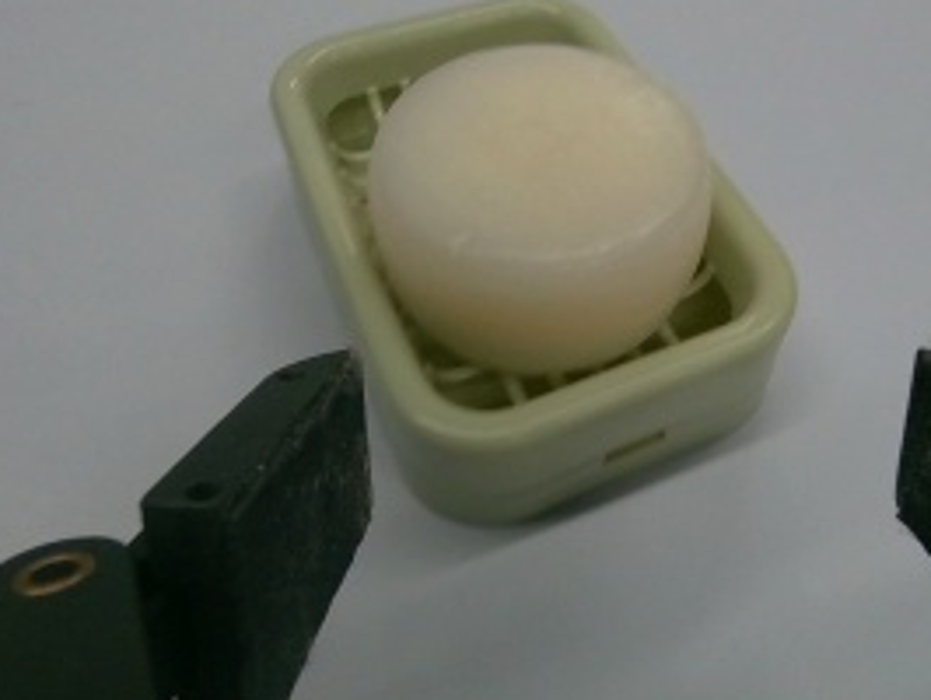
<question>With the gripper camera view in mind, would the cream ball be narrower than 0.04 meters? (Y/N)</question>
<answer>N</answer>
<question>If the robot picked up the cream ball, which way would it have to carry it in the image to reach the green soap dish @ (509, 442), down or up?</question>
<answer>down</answer>
